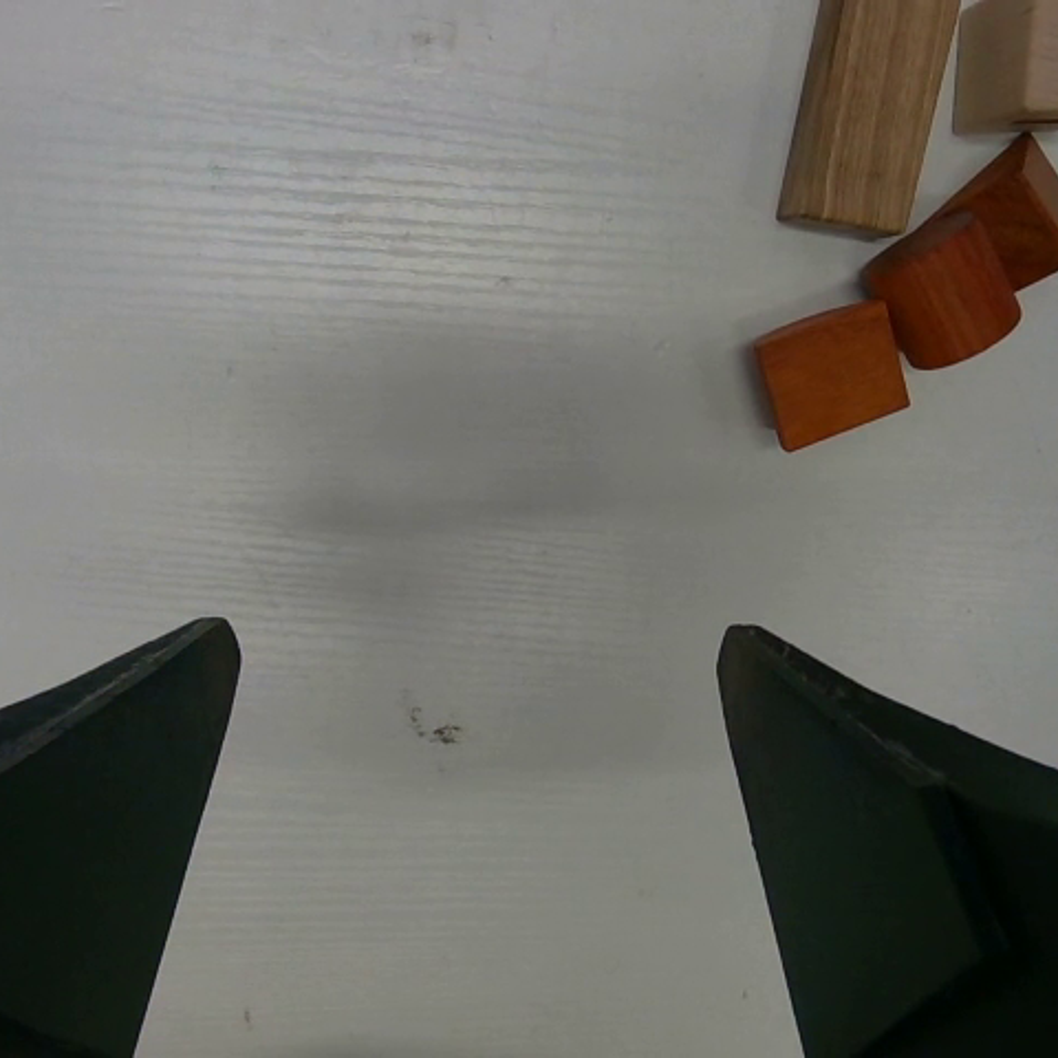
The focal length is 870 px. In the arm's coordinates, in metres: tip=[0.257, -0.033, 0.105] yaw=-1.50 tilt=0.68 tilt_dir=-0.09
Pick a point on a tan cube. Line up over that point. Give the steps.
Tan cube: pixel (1043, 65)
Going straight down, the gripper lands at: (447, 531)
Offset right in the picture ≈ 0.136 m
Offset up in the picture ≈ 0.115 m
Picture right, in the arm's axes = (cos(yaw), sin(yaw)) = (cos(-1.50), sin(-1.50)) = (0.071, -0.997)
Picture up, in the arm's axes = (-sin(yaw), cos(yaw)) = (0.997, 0.071)
Move = offset right × picture right + offset up × picture up = 0.136 × (0.071, -0.997) + 0.115 × (0.997, 0.071) = (0.124, -0.127) m
New position = tip + move = (0.257, -0.033) + (0.124, -0.127) = (0.381, -0.160) m
Length of the move = √(0.124² + (-0.127)²) = 0.177 m
Lined up before the move (within 0.02 m)? 0.177 ≥ 0.02, so no
